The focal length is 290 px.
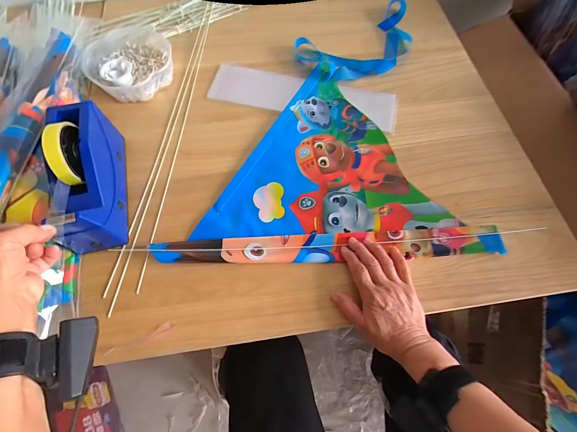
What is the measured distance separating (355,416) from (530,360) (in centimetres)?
47.7

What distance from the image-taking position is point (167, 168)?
47.8 cm

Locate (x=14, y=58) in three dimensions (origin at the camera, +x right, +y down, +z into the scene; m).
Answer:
(-0.481, -0.275, 0.486)

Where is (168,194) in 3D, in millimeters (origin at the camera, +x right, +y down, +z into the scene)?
(-197, -35, 462)

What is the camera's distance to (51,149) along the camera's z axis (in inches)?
13.68

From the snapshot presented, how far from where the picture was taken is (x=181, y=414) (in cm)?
76.9

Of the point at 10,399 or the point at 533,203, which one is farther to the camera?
the point at 533,203

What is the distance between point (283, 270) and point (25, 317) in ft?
0.918

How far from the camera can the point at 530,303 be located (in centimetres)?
50.8

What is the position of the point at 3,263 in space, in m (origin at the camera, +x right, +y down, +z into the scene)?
(-0.260, 0.043, 0.257)

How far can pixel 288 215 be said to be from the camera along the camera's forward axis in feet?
1.485

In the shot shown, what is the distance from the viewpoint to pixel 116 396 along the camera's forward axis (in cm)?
76.8

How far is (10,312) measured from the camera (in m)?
0.249

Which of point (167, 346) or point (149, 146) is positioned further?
point (149, 146)

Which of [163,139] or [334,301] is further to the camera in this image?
[163,139]

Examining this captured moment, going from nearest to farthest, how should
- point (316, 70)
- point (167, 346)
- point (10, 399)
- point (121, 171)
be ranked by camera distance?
1. point (10, 399)
2. point (167, 346)
3. point (121, 171)
4. point (316, 70)

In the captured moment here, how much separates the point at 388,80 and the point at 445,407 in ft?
1.790

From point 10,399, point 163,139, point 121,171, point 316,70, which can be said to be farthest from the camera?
point 316,70

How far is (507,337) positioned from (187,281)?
22.96 inches

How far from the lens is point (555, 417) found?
480 millimetres

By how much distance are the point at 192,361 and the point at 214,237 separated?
56.6 centimetres

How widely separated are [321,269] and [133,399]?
2.357 ft

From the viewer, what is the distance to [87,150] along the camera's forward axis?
1.244ft
